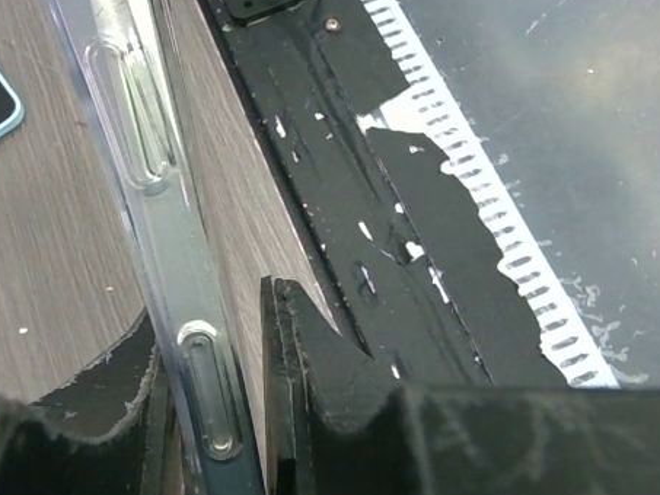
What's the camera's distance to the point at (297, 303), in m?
0.126 metres
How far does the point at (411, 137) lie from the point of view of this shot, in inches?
17.2 inches
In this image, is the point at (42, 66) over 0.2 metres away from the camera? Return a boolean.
True
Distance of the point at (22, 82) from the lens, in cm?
44.2 centimetres
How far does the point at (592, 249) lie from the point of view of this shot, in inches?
16.6 inches
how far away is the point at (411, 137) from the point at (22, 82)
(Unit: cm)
29.0 centimetres
